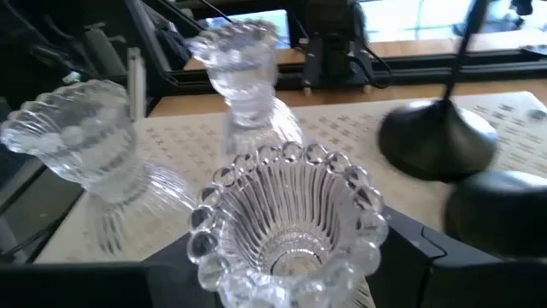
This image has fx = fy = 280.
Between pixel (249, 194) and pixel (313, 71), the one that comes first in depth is pixel (249, 194).
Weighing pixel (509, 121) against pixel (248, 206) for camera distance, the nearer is pixel (248, 206).
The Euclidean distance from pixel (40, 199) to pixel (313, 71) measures 183.5 cm.
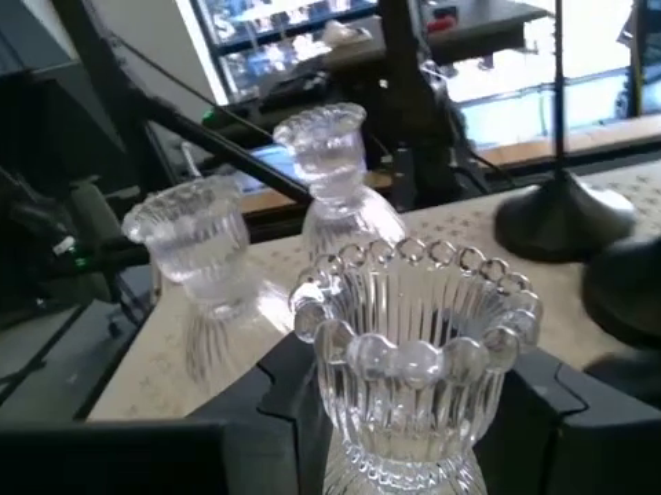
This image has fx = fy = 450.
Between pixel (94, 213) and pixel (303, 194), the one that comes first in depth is pixel (303, 194).
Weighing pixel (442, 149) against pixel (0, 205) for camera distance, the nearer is pixel (442, 149).
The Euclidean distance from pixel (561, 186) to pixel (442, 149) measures 34.5 cm.
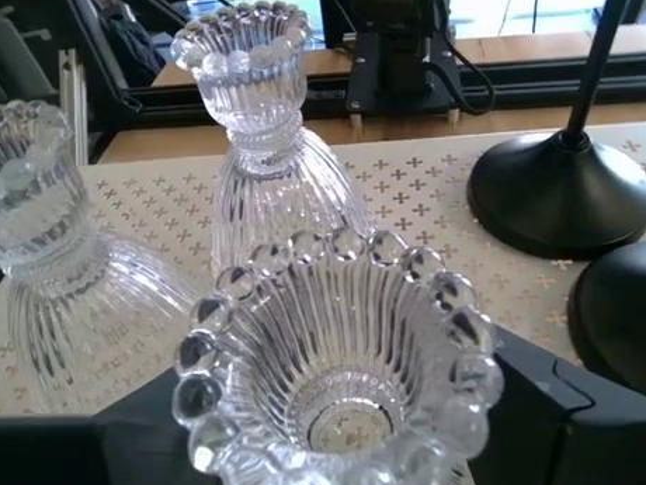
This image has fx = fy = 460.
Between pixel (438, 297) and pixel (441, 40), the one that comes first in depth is pixel (438, 297).
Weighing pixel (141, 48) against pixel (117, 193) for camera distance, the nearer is pixel (117, 193).
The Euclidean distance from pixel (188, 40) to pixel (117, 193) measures 12.7 cm.
